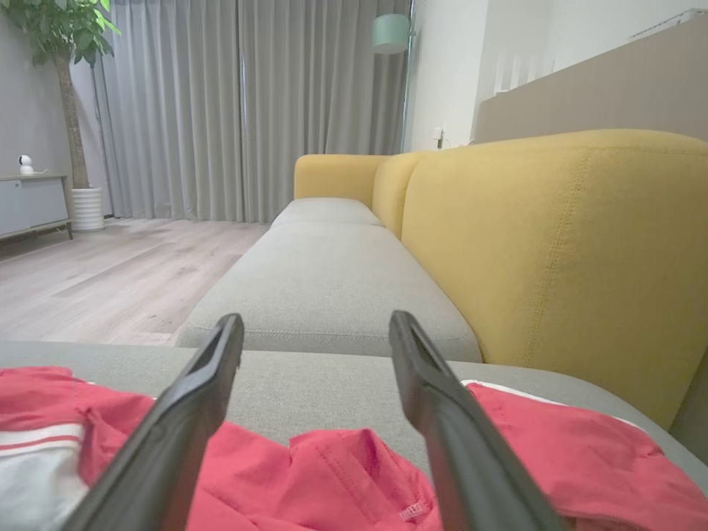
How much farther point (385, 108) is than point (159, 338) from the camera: 7.8ft.
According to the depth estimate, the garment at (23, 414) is 0.7ft from the camera.
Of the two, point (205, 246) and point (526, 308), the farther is point (205, 246).
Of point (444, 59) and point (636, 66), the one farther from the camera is point (444, 59).
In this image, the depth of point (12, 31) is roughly 7.7ft.
